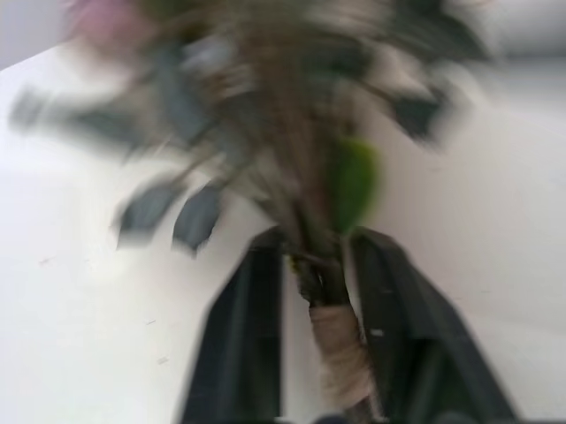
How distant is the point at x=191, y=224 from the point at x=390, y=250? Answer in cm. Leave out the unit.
7.1
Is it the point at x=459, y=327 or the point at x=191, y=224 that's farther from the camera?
point at x=191, y=224
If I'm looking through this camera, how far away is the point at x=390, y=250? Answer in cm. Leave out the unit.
8.6
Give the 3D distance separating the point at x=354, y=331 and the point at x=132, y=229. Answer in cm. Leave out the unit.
8.7
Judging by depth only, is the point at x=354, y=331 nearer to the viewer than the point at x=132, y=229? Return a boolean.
true
